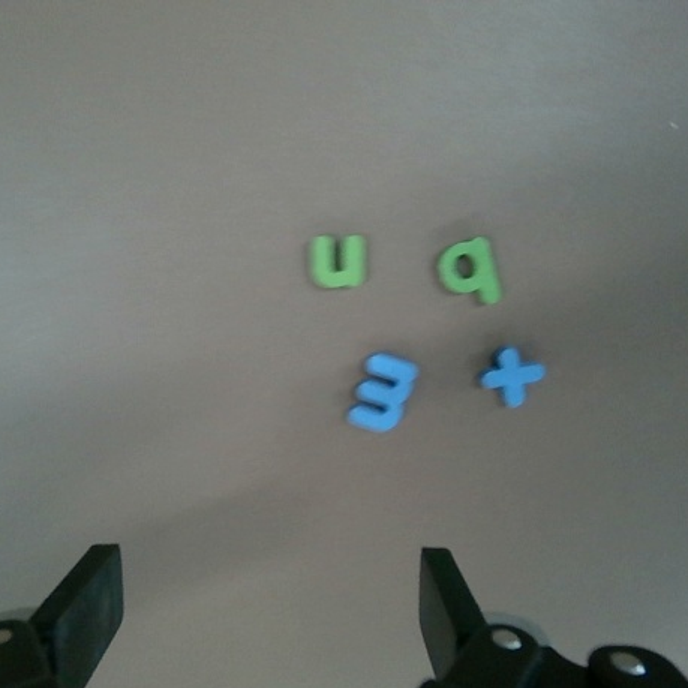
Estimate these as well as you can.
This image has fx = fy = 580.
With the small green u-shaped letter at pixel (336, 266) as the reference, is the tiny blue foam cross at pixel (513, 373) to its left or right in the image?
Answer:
right
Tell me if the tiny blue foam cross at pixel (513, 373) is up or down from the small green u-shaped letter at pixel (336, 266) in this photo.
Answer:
down
